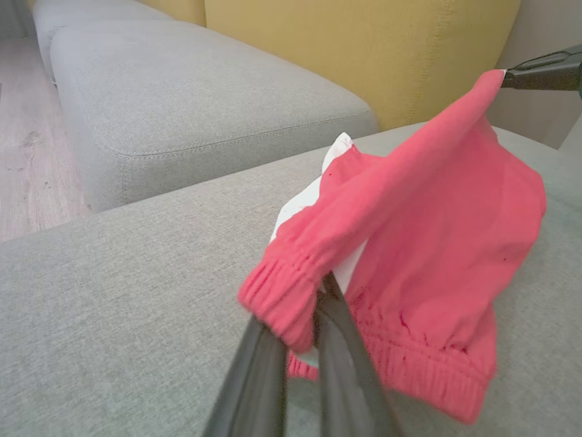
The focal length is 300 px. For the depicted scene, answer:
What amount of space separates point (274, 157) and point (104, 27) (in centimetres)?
85.7

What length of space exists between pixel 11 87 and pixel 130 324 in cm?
199.0

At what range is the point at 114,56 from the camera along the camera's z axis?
0.69m

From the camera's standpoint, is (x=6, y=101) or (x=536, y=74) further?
(x=6, y=101)

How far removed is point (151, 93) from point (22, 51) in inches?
92.89

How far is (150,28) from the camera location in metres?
0.96

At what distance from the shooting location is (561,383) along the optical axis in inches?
6.16

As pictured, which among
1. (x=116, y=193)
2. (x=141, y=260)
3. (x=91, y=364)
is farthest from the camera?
(x=116, y=193)

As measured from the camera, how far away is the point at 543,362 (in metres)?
0.17

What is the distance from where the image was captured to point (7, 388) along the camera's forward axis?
0.14 meters

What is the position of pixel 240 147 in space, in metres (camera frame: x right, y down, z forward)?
(-0.081, -0.114, 0.490)

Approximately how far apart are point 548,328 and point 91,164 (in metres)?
0.58

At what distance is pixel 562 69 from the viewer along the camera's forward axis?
23.6cm

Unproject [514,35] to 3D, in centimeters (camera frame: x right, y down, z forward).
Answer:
(54.3, -44.6, 69.8)

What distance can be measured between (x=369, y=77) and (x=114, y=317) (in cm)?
71.6

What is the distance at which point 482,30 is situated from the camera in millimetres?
607

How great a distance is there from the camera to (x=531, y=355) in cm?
16.7

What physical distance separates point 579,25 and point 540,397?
2.755ft

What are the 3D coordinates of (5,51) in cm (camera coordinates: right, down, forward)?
(-193.5, -113.1, 199.2)

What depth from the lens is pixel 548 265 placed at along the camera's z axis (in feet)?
0.75

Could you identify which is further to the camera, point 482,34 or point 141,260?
point 482,34

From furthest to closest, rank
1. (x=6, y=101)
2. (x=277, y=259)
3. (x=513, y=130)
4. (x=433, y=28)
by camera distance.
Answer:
(x=6, y=101) > (x=513, y=130) > (x=433, y=28) > (x=277, y=259)

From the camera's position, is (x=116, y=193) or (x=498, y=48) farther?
(x=498, y=48)
